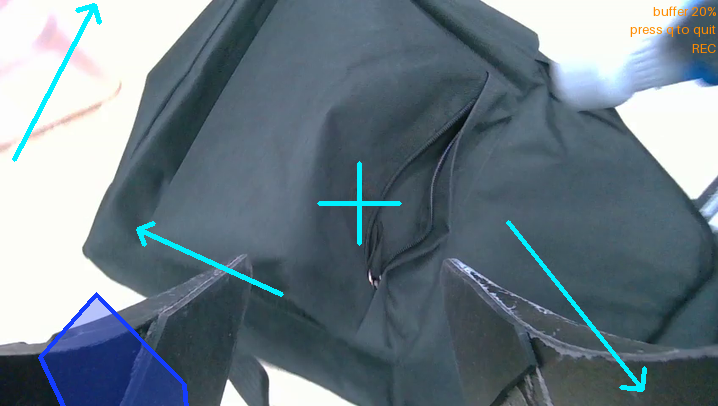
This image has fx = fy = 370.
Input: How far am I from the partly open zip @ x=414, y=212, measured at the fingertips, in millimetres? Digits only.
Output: 153
